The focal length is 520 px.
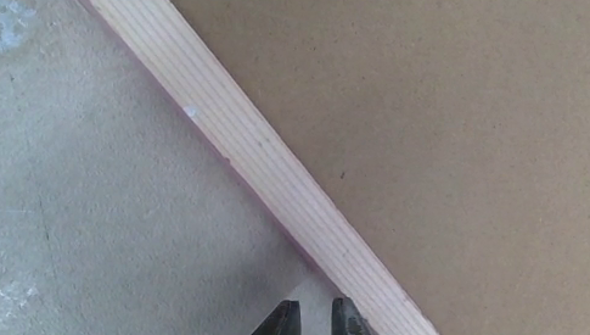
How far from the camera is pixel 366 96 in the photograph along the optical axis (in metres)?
0.166

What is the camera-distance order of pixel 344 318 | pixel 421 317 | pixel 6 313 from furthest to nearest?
pixel 421 317 > pixel 6 313 > pixel 344 318

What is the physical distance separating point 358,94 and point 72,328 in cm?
10.8

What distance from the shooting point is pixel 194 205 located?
0.156 meters

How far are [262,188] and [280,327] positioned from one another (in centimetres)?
4.5

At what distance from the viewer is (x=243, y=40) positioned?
15.4 centimetres

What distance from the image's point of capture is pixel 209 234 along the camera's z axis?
6.20 inches

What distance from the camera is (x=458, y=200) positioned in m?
0.178

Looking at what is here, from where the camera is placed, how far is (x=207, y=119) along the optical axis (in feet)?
0.472

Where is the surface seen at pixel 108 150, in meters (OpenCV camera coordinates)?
(-0.051, -0.004, 0.150)

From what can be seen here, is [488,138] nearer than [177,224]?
No

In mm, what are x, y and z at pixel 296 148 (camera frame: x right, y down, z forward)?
(1, -6, 160)

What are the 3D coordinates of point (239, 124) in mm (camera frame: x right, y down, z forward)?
(-15, -11, 145)

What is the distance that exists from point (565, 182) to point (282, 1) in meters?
0.123

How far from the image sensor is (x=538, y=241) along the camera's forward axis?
18.8 centimetres

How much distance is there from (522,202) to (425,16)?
0.248 feet

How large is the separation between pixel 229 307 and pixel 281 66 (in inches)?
2.91

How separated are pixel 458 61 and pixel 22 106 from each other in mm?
131

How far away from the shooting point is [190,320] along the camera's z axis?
0.514 feet

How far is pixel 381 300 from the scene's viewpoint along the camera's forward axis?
0.161 metres

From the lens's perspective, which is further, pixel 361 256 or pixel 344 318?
pixel 361 256

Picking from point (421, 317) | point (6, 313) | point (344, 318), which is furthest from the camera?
point (421, 317)

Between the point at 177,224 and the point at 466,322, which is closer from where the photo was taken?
the point at 177,224
